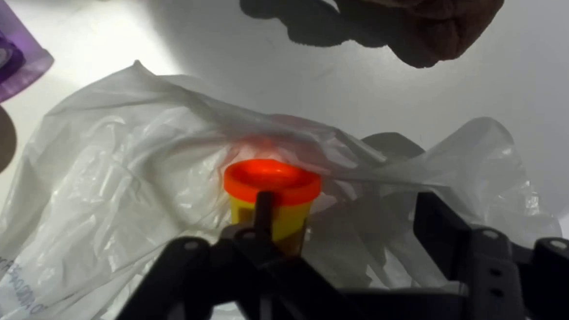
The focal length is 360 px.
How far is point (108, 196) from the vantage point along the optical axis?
0.603 ft

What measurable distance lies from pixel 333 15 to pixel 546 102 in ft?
0.457

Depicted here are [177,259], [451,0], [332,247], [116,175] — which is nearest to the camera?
[177,259]

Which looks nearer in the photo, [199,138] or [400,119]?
[199,138]

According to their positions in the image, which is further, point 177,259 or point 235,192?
point 235,192

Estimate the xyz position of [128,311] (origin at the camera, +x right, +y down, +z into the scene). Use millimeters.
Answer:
(-38, 37, 86)

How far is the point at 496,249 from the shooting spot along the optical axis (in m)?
0.113

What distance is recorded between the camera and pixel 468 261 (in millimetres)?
102

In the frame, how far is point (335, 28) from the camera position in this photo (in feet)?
0.653

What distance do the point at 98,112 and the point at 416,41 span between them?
17.6 centimetres

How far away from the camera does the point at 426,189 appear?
0.188 metres

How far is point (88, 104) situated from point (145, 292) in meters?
0.125

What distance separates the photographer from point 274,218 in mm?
165

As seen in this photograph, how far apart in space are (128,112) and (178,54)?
1.64 inches

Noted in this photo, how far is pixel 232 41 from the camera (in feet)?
0.645

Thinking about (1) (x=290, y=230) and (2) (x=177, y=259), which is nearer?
(2) (x=177, y=259)

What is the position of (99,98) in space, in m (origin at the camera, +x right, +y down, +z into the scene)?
(-0.094, -0.031, 0.181)

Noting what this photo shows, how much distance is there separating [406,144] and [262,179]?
93 mm

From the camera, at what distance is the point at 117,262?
18.6 centimetres

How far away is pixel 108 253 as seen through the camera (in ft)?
0.609

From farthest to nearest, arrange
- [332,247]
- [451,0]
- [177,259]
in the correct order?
[332,247] > [451,0] > [177,259]

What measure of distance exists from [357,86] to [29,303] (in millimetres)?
206

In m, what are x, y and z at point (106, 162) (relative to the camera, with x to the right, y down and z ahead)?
(-0.091, 0.001, 0.183)
